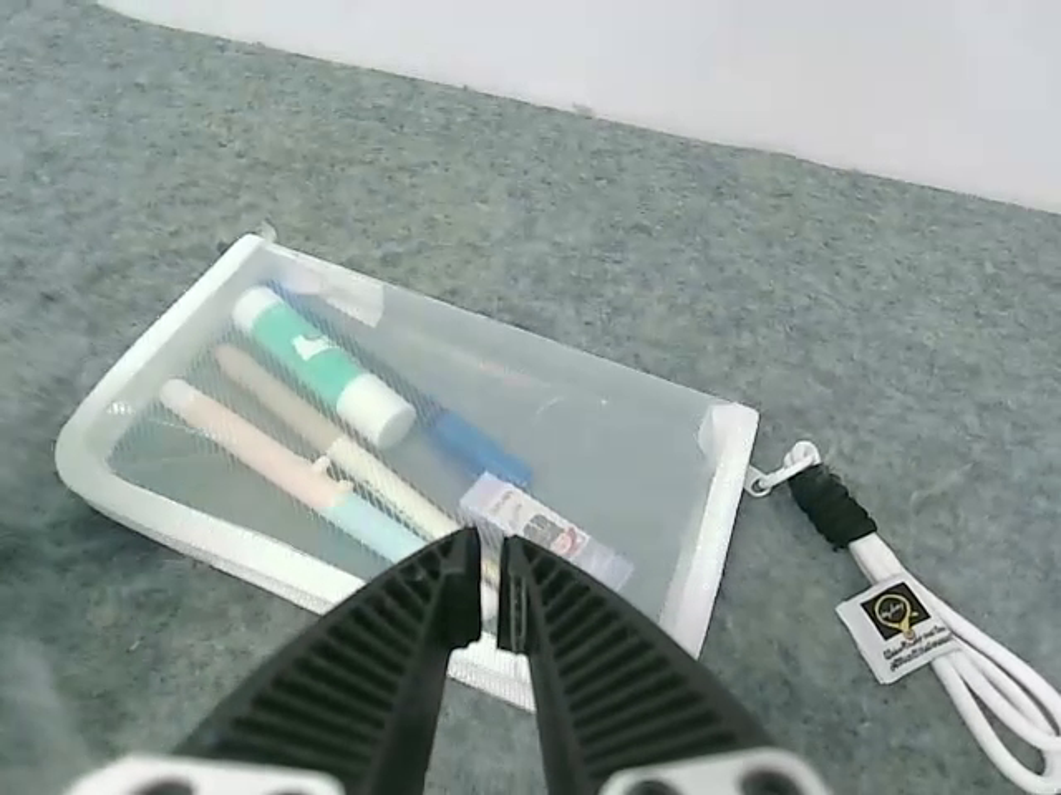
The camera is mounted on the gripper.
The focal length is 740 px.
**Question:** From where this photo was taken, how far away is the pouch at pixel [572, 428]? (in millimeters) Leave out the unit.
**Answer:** 290

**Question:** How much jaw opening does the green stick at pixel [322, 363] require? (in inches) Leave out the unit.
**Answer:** 0.8

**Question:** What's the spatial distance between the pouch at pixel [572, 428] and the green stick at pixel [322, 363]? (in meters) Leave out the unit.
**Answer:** 0.100

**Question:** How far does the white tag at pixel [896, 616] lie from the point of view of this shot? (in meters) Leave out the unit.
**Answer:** 0.254

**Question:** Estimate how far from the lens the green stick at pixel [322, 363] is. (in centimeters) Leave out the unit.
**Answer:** 29.0

